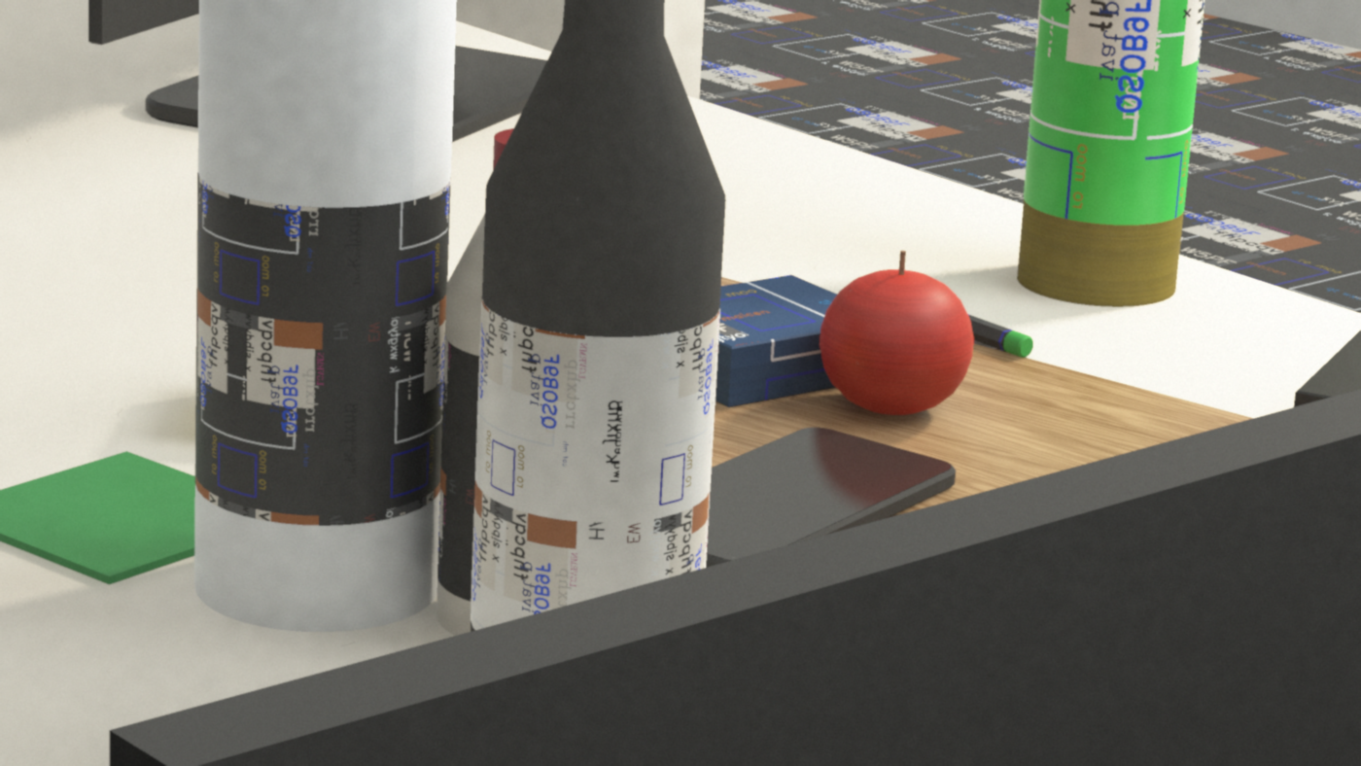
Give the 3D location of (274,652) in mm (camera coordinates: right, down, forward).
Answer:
(-140, 93, 1247)

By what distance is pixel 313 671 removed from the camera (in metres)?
1.23

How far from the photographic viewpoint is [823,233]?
1784mm

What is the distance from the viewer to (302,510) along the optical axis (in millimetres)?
1252

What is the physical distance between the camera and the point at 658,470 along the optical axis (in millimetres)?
1133

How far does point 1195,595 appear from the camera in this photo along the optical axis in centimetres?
75.3

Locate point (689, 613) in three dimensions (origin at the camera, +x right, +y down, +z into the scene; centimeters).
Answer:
(0.2, 4.2, 65.9)

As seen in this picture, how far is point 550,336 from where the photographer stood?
111.6 cm

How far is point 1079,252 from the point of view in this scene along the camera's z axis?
1.68 metres

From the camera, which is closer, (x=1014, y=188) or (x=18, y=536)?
(x=18, y=536)

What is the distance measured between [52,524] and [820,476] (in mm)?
300

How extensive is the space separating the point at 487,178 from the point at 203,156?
61.6cm

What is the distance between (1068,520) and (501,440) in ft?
1.45

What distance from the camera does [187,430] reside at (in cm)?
146.1

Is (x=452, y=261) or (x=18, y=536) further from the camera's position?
(x=452, y=261)

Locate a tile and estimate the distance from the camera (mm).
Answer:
(104, 517), 1353 mm

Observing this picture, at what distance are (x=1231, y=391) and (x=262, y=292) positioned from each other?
1.703 feet
